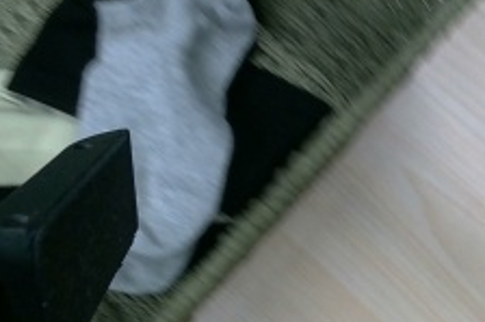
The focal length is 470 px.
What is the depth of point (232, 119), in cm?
23.8
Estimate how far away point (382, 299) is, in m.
0.25
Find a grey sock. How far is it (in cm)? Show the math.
Pixel: (178, 27)
Opposite edges: (79, 109), (230, 139)
Span in the image = √((230 − 79)² + (139 − 109)²) = 154 px
Real span ≈ 6.9 cm
Distance from the camera = focal length × real span / span in the image = 470 × 6.9 / 154 = 21.1 cm
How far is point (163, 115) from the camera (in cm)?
21.6
